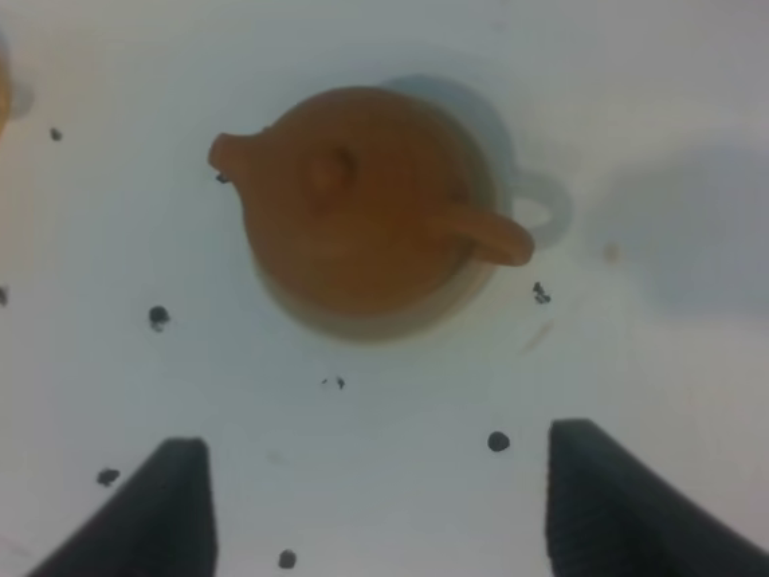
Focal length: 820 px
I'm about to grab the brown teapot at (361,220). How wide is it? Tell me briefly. To fit around the brown teapot at (361,220), the fingers should spread 8.3 cm.
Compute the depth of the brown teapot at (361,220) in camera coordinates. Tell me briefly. The brown teapot at (361,220) has a depth from the camera of 27.6 cm.
